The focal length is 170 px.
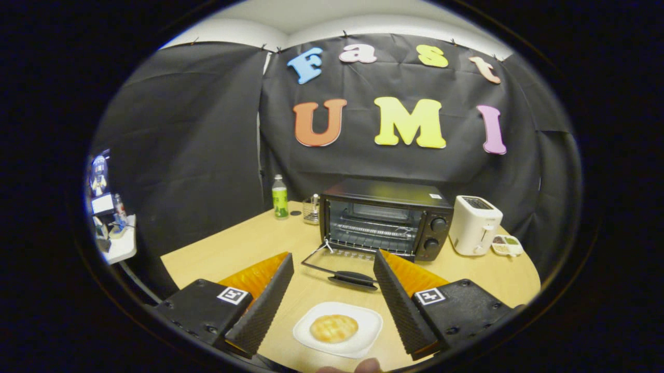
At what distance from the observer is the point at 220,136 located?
2.447ft

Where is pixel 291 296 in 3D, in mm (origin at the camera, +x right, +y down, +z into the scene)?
(-97, 260, 299)

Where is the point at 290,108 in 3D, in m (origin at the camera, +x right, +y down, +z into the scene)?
(-0.274, -0.589, 0.870)

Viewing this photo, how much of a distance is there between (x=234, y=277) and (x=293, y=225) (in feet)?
1.858

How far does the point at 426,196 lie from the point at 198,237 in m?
1.115

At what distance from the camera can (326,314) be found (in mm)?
249

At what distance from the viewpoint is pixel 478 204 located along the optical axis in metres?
0.395

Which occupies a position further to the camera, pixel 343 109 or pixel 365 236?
pixel 343 109

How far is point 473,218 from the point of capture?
0.345 meters

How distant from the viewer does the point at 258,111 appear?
889 mm

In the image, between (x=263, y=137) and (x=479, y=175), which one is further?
(x=263, y=137)

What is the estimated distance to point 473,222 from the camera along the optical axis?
0.346 metres

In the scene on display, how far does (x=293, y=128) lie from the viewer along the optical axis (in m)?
0.879

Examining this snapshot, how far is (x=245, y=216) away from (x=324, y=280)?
0.794 m

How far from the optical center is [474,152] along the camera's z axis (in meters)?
0.595

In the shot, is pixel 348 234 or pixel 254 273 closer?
pixel 254 273

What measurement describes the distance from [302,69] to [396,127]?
30.28 inches

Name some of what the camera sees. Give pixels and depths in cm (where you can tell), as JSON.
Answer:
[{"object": "round golden bun", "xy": [333, 328]}, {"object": "white pop-up toaster", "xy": [474, 224], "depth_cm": 34.3}, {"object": "wire rack", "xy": [371, 230]}, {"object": "green-labelled bottle", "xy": [280, 197], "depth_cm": 64.3}, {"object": "small clear holder", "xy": [312, 210]}, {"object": "white square plate", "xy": [363, 336]}]
